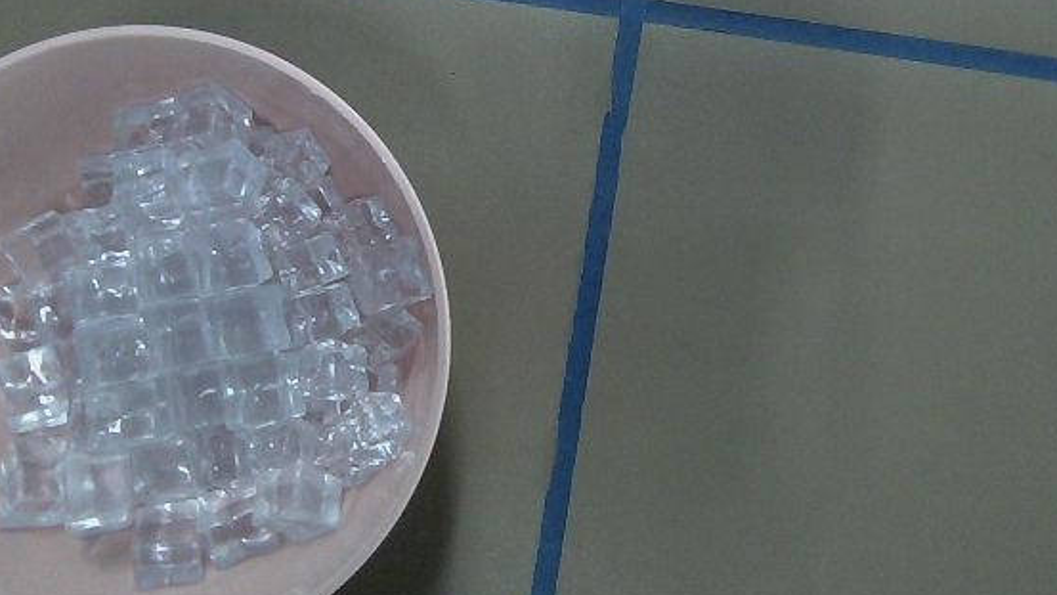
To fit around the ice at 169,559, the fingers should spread 2 cm.
